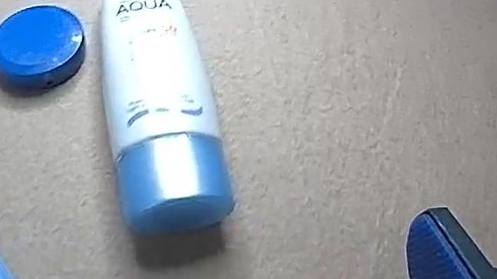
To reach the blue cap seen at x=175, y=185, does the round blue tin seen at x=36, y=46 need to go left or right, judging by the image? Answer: Right
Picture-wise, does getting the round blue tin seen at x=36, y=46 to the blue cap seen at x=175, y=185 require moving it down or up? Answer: Down
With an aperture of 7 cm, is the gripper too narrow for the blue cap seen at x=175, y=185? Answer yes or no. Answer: No
